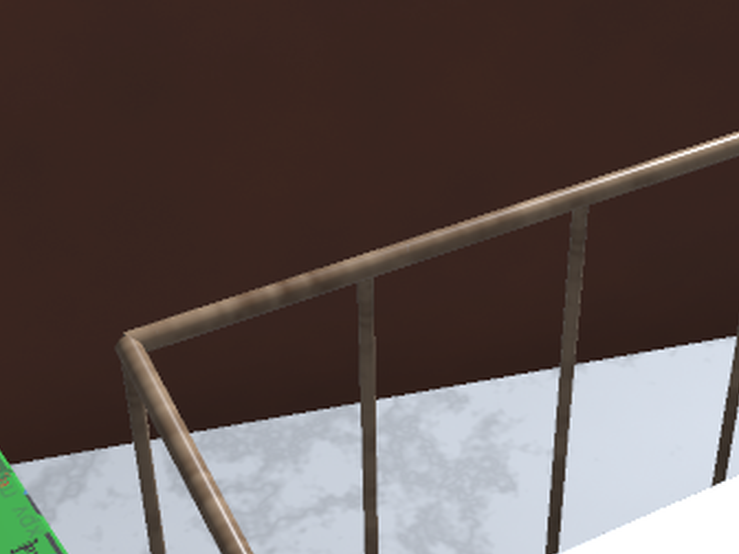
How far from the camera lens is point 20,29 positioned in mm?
435

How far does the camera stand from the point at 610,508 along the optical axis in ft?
1.703

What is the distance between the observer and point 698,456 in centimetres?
53.3

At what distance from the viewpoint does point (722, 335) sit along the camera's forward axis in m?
0.567

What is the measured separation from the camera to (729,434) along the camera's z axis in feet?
1.476
